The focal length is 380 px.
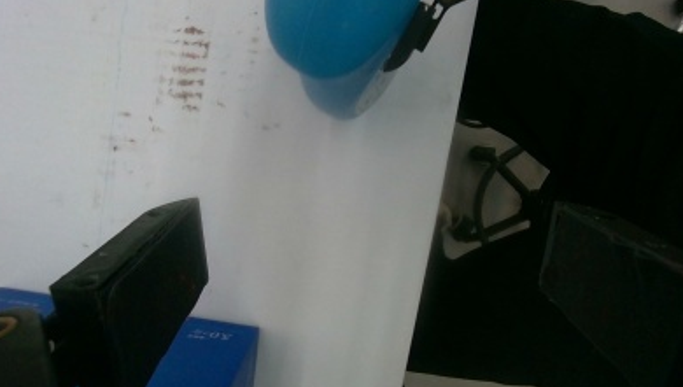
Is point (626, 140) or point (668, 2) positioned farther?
point (668, 2)

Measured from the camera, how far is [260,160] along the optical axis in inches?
13.40

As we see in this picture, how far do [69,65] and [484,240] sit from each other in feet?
3.28

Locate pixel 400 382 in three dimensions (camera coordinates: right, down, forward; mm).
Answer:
(54, 176, 355)

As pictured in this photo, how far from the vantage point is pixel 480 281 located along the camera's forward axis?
0.50m

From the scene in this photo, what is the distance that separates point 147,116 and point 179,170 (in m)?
0.06

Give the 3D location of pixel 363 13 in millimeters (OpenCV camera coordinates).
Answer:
(9, -77, 162)

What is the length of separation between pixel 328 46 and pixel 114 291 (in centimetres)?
14.0

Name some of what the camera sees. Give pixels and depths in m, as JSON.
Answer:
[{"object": "bottle", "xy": [340, 39], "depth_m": 0.167}, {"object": "blue box", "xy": [200, 358], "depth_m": 0.280}]

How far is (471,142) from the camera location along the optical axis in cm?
118.0

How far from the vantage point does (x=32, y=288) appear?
13.32 inches

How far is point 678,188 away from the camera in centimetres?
38.8

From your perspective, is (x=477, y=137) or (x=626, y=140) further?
(x=477, y=137)

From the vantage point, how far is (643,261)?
6.9 centimetres

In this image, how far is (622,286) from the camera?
0.241ft

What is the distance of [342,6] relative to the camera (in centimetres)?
16.0

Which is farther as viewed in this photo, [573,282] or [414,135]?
[414,135]

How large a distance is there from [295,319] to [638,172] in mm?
402
